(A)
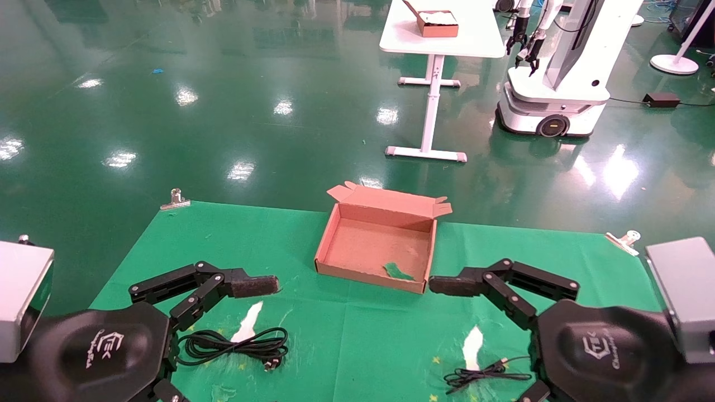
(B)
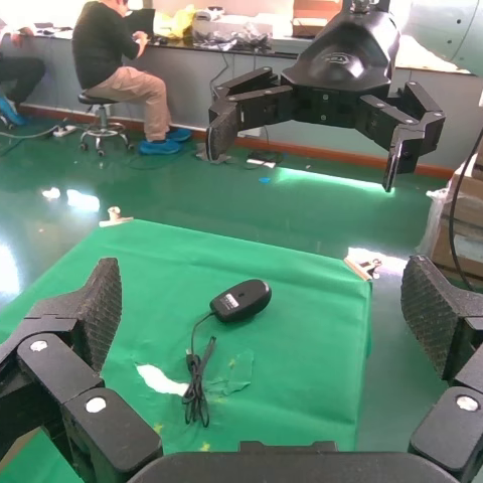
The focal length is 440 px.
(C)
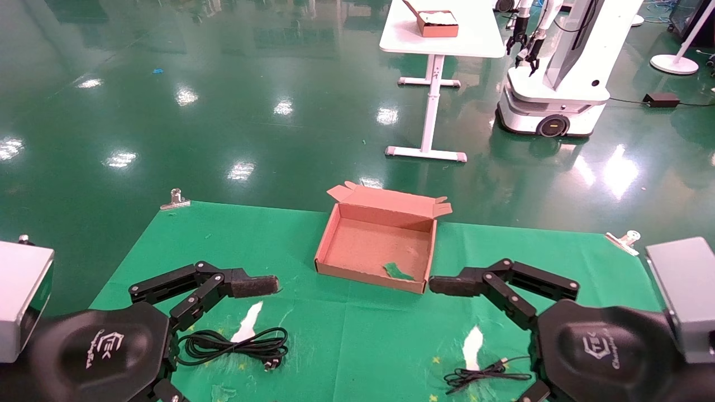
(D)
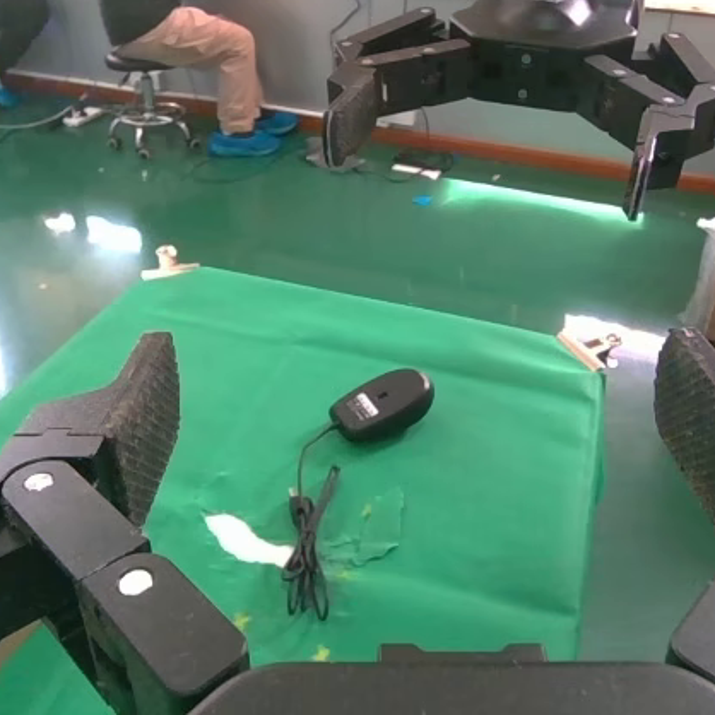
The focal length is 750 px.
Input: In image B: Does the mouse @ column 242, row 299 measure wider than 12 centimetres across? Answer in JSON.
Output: {"result": false}
